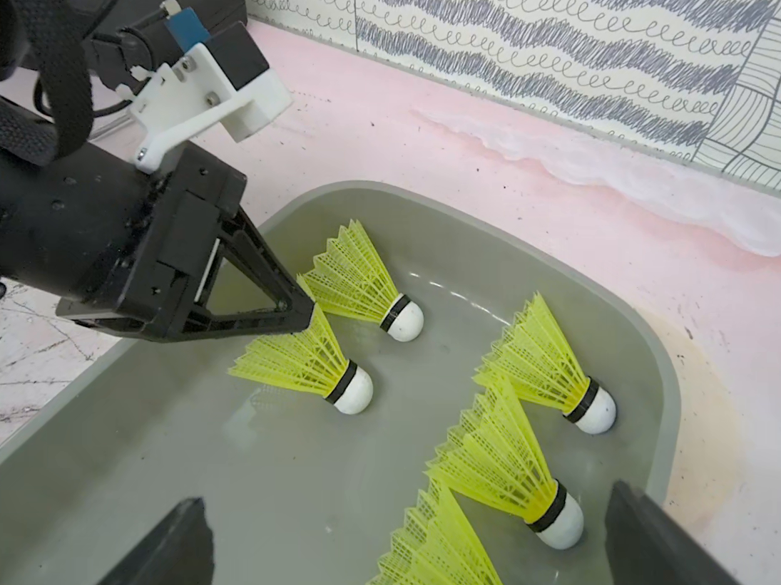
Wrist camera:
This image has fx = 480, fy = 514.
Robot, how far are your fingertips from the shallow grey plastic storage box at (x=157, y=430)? About 23.7 cm from the shallow grey plastic storage box.
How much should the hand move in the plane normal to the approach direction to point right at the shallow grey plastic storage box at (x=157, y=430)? Aligning the claw with the shallow grey plastic storage box at (x=157, y=430) in the tool frame takes 14.5 cm to the left and 12.4 cm down.
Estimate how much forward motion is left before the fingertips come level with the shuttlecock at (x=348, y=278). Roughly 20.2 cm.
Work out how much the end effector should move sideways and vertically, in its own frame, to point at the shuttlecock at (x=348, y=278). The in-plane displacement from the gripper axis to the shuttlecock at (x=348, y=278) amounts to 3.9 cm to the left and 6.5 cm down.
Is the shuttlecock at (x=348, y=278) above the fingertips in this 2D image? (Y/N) Y.
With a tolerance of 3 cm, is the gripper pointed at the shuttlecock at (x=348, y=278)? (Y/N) N
